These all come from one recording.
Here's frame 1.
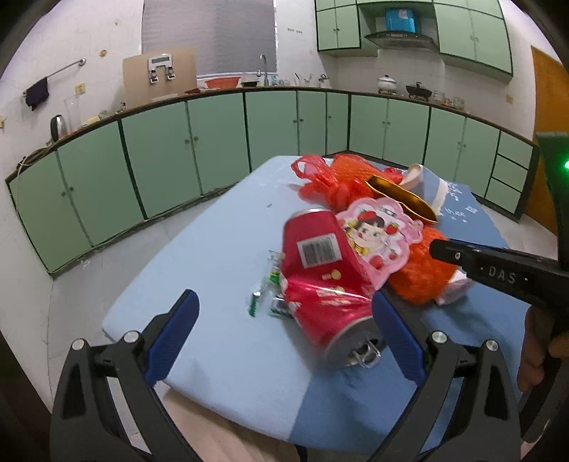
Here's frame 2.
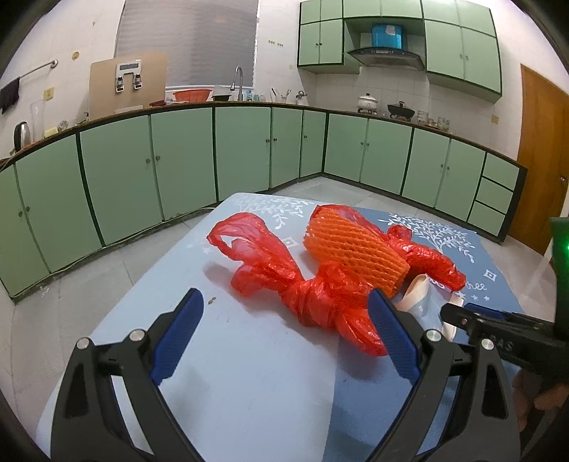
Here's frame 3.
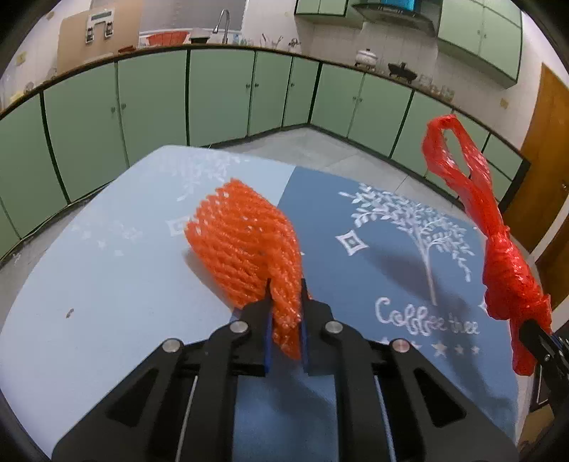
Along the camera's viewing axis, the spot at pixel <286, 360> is 12.2cm out.
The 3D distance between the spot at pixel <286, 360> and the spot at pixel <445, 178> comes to 17.7cm.
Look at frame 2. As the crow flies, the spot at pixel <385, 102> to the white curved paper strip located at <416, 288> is 270.7cm.
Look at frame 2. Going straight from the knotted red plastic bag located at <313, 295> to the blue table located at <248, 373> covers 8.4cm.
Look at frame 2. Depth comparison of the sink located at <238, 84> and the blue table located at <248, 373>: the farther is the sink.
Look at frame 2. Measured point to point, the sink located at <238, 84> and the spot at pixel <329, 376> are 226.0cm apart.
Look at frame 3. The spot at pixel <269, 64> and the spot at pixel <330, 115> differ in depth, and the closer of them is the spot at pixel <269, 64>.
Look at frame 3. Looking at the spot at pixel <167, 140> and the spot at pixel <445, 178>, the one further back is the spot at pixel <167, 140>.
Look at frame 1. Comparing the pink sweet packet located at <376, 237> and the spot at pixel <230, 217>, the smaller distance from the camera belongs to the pink sweet packet located at <376, 237>.
